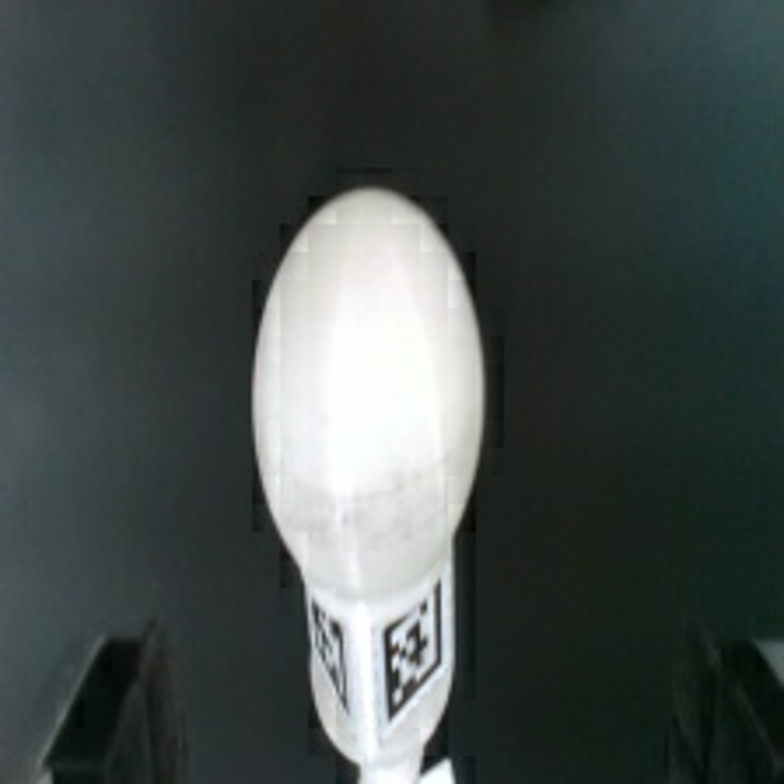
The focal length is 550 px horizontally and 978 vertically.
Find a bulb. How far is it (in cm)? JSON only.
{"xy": [369, 351], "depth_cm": 12.4}
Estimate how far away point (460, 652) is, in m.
0.216
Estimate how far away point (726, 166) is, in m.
0.203
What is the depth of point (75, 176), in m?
0.147
